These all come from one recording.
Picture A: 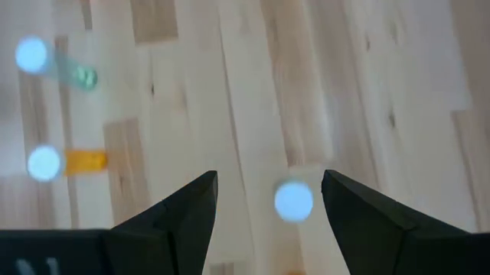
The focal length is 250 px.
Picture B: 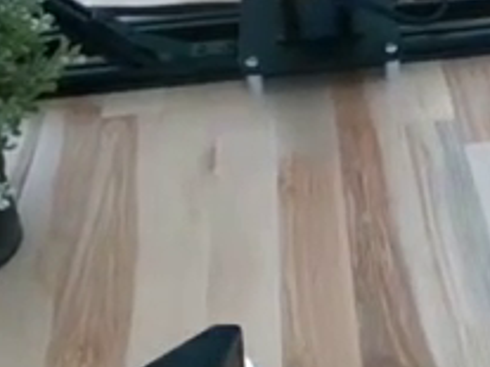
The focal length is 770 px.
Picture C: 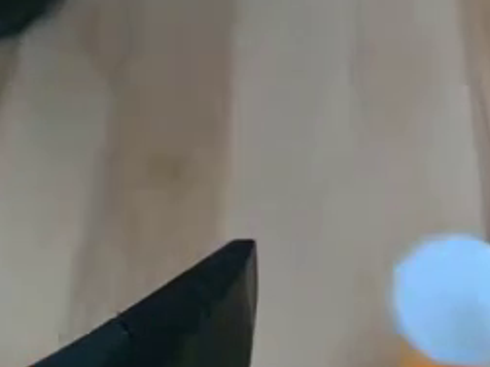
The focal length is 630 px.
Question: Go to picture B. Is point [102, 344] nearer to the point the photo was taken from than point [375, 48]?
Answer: yes

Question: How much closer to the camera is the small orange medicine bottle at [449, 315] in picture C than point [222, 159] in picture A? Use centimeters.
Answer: 11.3 centimeters

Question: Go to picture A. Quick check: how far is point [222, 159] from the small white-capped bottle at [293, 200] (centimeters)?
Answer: approx. 9.1 centimeters

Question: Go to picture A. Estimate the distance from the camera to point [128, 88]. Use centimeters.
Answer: approx. 24.9 centimeters

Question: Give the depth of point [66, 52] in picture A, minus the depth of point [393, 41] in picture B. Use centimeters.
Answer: -32.7 centimeters

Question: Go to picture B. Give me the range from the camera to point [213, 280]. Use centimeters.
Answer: approx. 47.1 centimeters

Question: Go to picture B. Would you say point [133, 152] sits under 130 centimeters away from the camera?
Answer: yes

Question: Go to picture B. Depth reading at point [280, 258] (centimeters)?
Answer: approx. 47.5 centimeters

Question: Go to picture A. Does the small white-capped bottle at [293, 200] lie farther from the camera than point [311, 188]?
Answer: no

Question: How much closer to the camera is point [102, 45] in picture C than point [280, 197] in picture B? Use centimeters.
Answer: 25.3 centimeters

